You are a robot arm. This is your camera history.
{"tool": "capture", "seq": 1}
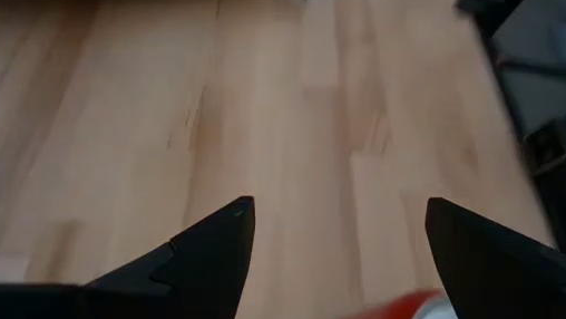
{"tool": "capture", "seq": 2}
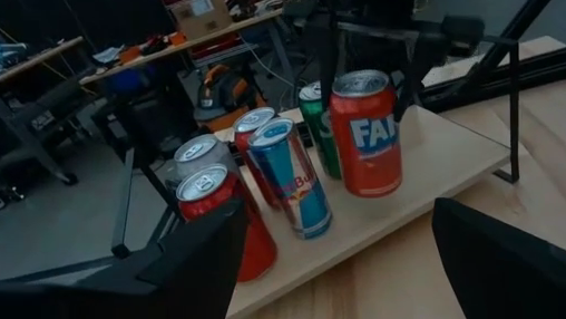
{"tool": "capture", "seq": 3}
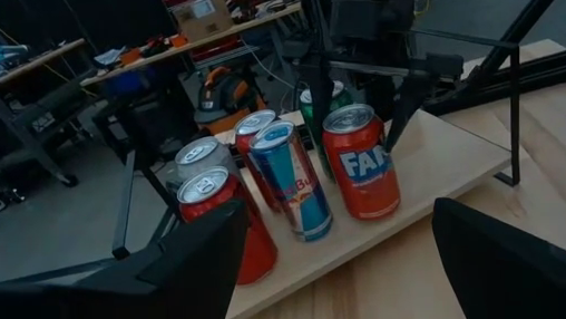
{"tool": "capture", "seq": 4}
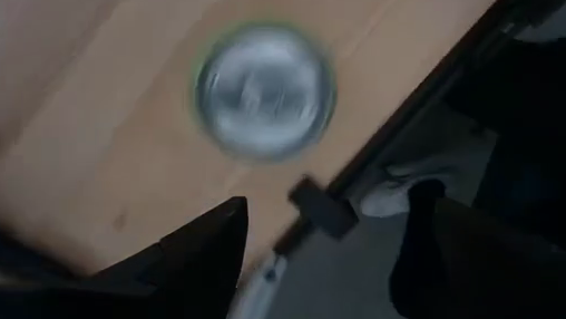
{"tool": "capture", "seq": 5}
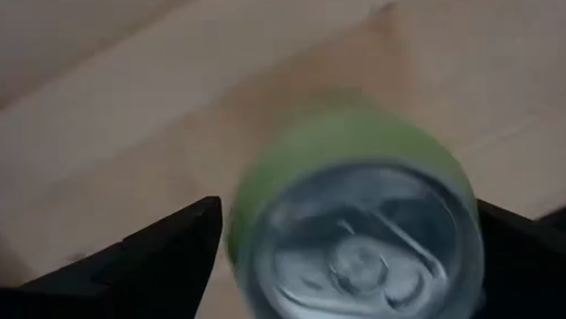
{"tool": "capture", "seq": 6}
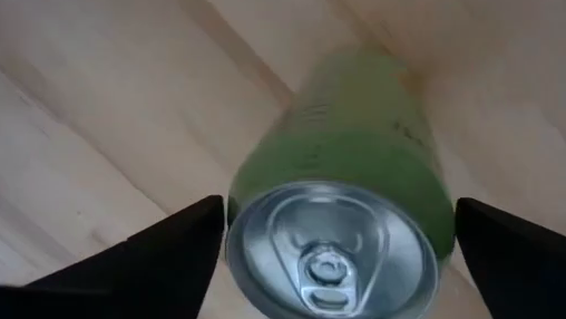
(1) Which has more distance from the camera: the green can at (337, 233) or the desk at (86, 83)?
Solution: My answer is the desk.
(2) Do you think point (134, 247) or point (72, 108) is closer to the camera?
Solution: That would be point (134, 247).
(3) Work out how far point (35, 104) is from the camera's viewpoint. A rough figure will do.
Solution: I'd estimate 26 cm.
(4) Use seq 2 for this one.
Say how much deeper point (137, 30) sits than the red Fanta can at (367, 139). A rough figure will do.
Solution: My estimate is 373 cm.
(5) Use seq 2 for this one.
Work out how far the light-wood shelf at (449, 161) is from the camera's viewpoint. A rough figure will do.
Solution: 44 cm, roughly.
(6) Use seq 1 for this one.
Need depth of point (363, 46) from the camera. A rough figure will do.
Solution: Depth: 41 cm.
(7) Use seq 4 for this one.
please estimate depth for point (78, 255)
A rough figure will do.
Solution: I'd say 29 cm.
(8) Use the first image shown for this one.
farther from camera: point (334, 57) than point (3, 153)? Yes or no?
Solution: yes
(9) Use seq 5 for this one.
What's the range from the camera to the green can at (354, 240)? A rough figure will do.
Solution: 9 cm.
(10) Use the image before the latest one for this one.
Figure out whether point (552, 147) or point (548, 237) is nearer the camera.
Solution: I'd say point (548, 237).
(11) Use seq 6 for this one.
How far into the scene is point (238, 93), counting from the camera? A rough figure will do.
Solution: Estimated at 21 cm.
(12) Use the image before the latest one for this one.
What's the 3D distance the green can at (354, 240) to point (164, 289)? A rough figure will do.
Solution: I get 4 cm.
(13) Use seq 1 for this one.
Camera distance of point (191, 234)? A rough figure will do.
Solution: Depth: 8 cm.
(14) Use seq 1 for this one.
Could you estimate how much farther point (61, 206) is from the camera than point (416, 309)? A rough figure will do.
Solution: 12 cm behind.
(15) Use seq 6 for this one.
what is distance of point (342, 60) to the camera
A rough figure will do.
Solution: Point (342, 60) sits about 18 cm away.
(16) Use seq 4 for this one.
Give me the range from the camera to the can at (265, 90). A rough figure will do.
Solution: About 27 cm.
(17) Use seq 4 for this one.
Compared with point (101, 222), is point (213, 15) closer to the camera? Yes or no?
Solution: yes
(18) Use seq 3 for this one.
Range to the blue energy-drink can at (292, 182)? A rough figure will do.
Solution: Roughly 37 cm from the viewpoint.
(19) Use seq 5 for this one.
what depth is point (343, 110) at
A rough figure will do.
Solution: 19 cm or so.
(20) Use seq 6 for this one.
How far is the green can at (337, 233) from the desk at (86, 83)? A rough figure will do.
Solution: I get 21 cm.
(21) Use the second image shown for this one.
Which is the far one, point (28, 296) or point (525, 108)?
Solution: That's point (525, 108).
